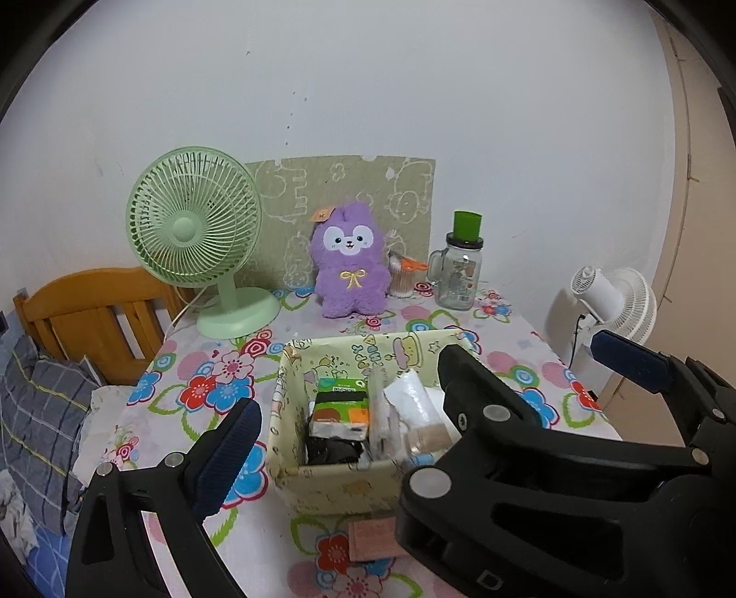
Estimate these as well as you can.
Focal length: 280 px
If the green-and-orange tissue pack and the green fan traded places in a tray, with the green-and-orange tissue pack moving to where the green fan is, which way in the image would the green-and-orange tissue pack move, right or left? Left
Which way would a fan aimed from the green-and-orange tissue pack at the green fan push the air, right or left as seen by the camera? Left
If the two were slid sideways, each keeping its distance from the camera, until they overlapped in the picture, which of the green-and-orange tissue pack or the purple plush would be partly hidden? The purple plush
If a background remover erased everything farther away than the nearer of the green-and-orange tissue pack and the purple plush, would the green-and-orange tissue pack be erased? No
